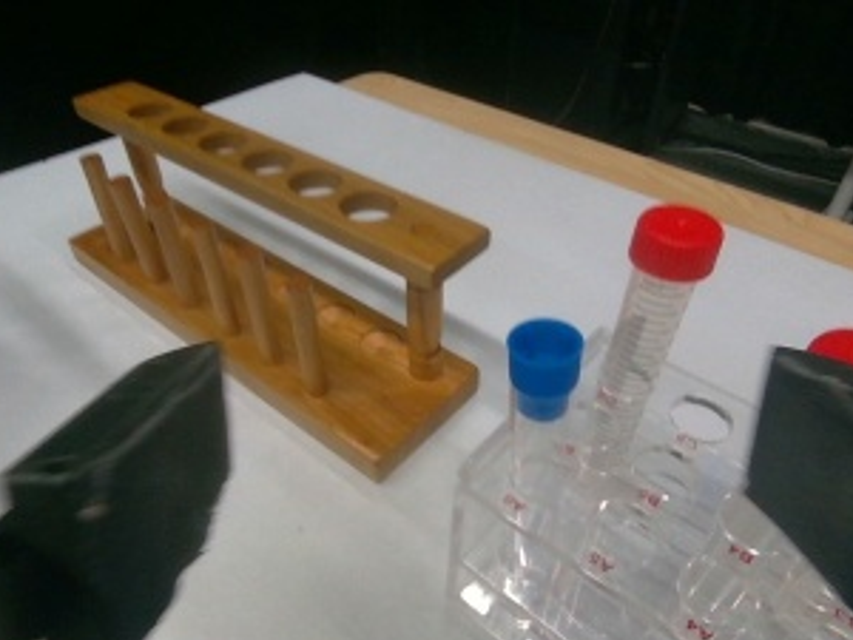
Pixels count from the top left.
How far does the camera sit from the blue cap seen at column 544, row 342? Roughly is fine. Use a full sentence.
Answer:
From where the picture was taken, the blue cap seen at column 544, row 342 is about 14 centimetres away.
